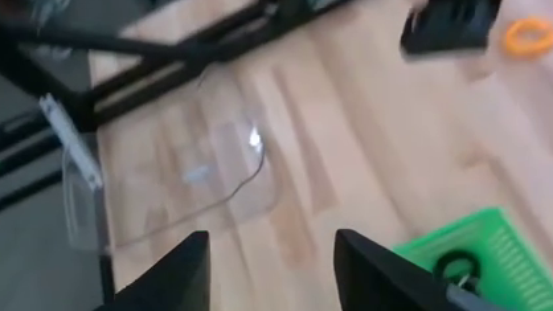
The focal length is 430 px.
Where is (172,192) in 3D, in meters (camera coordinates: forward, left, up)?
(0.588, 0.145, -0.051)

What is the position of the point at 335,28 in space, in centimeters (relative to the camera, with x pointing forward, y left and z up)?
(62.4, -8.0, 17.7)

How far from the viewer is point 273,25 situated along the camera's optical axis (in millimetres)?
633

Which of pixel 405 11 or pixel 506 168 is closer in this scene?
pixel 506 168

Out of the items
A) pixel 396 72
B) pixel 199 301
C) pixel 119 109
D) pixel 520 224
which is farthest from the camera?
pixel 119 109

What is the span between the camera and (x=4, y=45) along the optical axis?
0.507 m

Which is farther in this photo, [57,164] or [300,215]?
[57,164]

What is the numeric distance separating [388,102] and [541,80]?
163 mm

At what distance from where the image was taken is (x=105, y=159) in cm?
64.9

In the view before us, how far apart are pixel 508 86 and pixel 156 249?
1.536 feet

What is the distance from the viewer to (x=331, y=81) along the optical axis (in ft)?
1.930

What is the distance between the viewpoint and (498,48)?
1.767 ft

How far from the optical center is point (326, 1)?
624 millimetres

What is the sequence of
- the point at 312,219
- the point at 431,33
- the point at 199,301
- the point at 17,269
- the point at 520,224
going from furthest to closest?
1. the point at 17,269
2. the point at 312,219
3. the point at 520,224
4. the point at 431,33
5. the point at 199,301

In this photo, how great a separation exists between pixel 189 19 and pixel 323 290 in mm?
488

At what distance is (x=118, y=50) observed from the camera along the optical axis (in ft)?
1.881

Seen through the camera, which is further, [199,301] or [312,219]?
[312,219]

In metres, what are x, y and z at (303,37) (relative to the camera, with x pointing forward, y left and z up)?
(0.634, -0.037, 0.168)

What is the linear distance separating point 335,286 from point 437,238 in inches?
4.82

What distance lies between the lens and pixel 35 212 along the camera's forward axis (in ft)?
5.879

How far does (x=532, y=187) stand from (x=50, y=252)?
1.734 metres

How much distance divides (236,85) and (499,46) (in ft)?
1.102

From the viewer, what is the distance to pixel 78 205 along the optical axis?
0.538 meters
